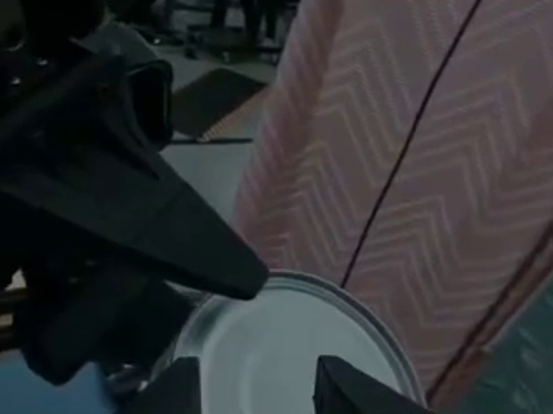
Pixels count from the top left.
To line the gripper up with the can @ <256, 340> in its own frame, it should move 0.006 m right and 0.025 m down.
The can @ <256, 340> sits 0.070 m from the gripper's fingertips.
